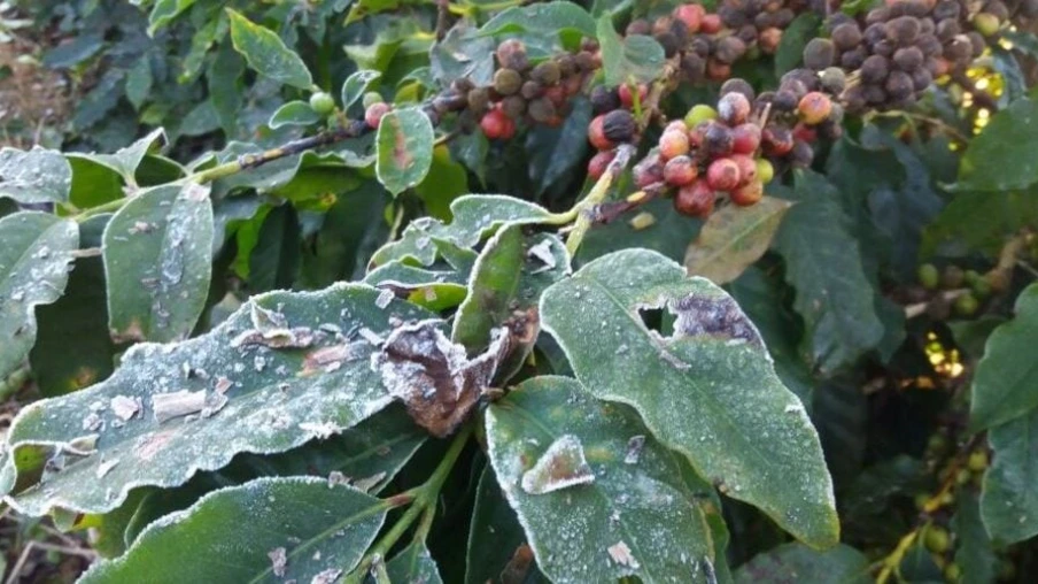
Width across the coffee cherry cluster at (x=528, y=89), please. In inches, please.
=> About 1.8 inches
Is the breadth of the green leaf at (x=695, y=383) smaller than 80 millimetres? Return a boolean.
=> True
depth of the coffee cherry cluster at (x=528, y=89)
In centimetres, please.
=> About 68.5 centimetres
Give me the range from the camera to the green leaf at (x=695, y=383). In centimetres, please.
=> About 45.9 centimetres
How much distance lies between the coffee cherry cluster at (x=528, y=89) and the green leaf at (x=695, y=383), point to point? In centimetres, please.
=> About 26.4 centimetres
